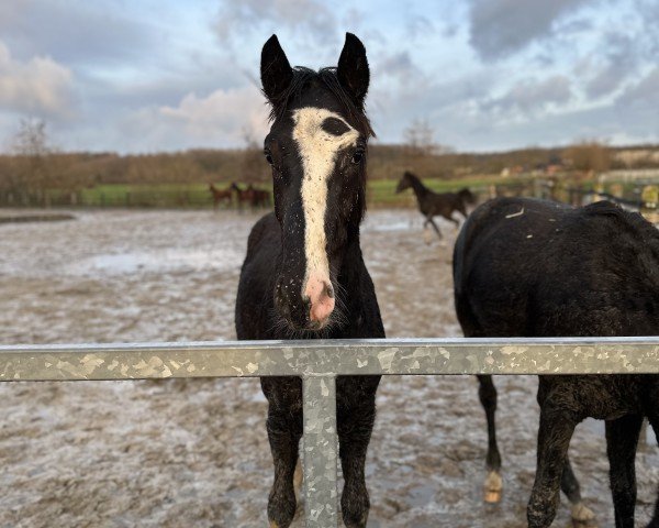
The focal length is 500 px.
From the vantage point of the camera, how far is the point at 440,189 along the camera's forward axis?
32.8 m

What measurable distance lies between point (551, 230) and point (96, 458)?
3.51 m

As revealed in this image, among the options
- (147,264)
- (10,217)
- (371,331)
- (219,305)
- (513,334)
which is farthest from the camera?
(10,217)

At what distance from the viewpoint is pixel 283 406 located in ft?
7.37

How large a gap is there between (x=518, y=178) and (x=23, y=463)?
30.2m

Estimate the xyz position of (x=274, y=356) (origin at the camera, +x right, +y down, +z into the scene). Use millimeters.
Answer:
(-154, 258, 1402)

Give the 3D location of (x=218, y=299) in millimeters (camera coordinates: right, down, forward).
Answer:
(-1896, 607, 8570)

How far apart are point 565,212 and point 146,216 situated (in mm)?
28313

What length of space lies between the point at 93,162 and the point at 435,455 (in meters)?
65.6

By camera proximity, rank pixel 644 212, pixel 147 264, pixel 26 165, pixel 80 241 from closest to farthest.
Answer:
pixel 644 212 → pixel 147 264 → pixel 80 241 → pixel 26 165

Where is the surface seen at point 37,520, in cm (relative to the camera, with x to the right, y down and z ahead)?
(-176, 154, 303)

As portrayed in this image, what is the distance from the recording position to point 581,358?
1.38 m

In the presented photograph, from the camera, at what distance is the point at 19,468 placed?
141 inches

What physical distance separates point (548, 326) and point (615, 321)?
338 mm

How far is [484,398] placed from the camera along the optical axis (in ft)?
12.0

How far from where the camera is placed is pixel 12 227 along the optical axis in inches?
886

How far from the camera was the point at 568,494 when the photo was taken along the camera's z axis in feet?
9.82

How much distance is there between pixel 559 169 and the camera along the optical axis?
34.7 meters

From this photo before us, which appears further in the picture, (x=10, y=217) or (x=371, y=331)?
(x=10, y=217)

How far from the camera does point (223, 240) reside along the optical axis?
16.9 metres

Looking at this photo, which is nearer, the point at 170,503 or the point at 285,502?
the point at 285,502

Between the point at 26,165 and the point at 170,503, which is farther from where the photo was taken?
the point at 26,165

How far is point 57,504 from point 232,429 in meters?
1.34
